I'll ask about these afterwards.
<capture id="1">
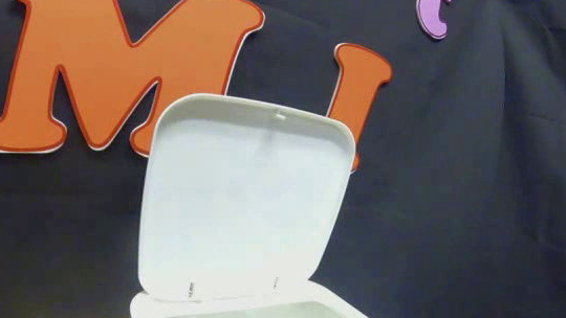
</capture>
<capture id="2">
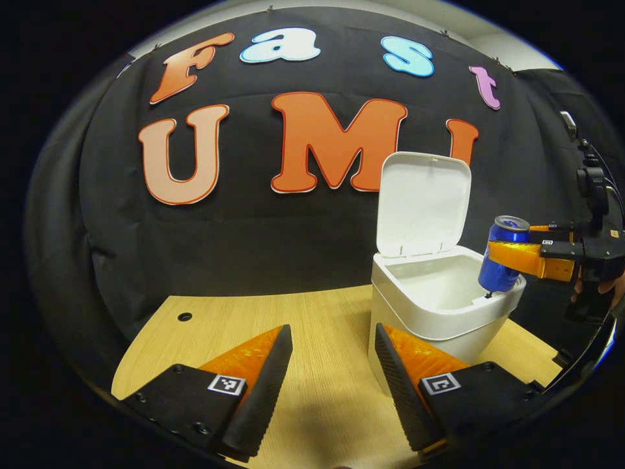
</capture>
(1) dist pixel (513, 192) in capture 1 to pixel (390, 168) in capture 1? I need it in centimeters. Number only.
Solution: 35.3
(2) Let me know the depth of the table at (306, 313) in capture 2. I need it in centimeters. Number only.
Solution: 58.3
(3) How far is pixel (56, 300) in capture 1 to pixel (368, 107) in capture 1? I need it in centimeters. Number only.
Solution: 75.9
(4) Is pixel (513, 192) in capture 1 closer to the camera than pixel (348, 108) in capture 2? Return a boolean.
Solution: False
